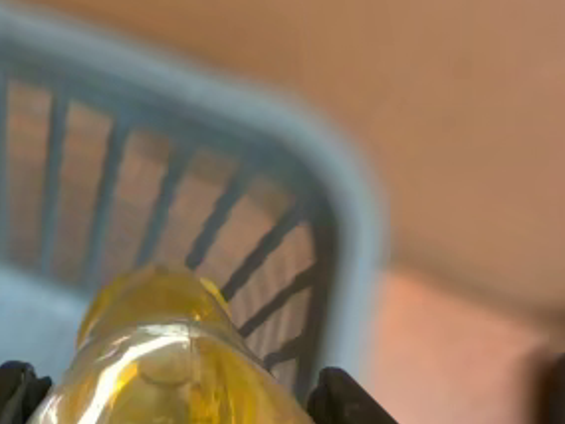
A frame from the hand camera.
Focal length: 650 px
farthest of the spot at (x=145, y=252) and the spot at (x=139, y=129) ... spot at (x=145, y=252)
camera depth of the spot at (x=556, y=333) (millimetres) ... 676
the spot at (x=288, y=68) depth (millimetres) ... 500
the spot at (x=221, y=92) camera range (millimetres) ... 322
